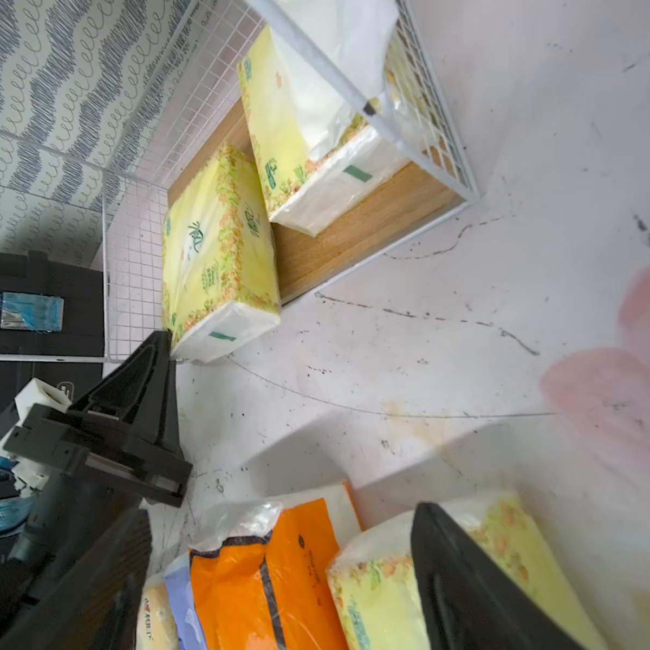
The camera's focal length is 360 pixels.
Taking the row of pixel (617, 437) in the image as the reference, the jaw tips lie below it.
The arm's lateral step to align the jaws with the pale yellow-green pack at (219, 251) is 40 millimeters to the left.
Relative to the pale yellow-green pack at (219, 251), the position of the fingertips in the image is lower.
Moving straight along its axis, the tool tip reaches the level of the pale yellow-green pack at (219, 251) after 170 millimeters.
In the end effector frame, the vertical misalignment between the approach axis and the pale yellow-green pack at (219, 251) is 17 millimeters up.
